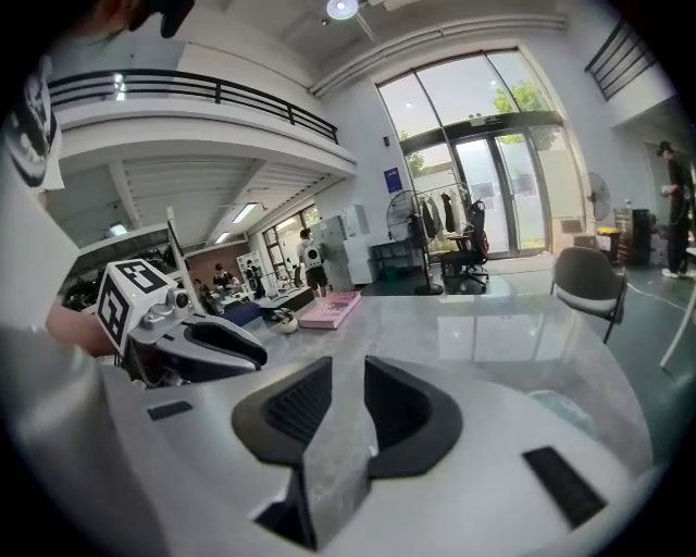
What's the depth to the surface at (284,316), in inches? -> About 20.8 in
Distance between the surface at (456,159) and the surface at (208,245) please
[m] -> About 6.620 m
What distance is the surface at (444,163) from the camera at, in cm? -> About 247.7 cm
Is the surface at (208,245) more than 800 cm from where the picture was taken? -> No
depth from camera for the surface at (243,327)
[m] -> About 0.691 m
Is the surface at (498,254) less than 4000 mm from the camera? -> Yes
